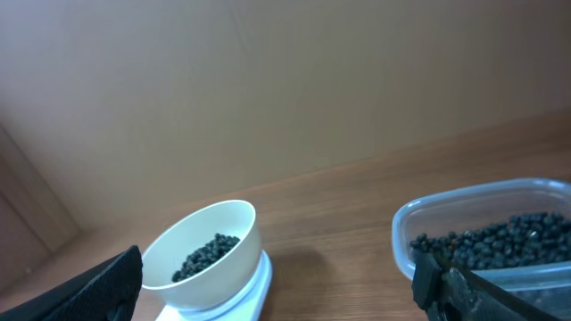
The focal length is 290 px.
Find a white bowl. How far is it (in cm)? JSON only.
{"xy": [193, 294], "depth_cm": 31.1}
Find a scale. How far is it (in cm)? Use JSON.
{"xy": [241, 308], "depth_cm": 34.6}
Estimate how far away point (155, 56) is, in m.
0.64
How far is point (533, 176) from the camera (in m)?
0.39
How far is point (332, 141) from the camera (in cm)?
63.3
